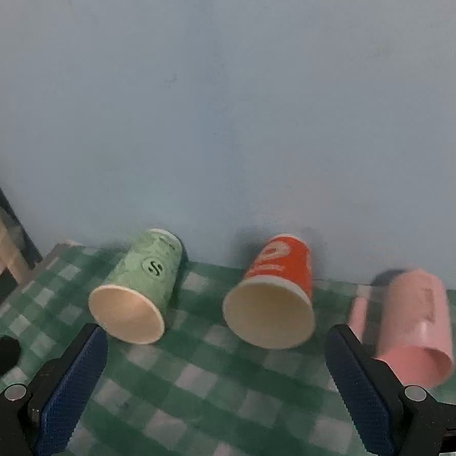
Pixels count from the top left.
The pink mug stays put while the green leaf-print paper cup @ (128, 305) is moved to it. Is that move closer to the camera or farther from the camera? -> closer
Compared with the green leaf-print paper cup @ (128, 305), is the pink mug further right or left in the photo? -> right
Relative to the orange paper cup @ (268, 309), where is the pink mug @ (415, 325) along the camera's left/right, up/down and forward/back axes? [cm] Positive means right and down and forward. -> (11.3, 0.5, -7.7)
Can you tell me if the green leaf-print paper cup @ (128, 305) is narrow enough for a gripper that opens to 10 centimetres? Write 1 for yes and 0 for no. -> 1
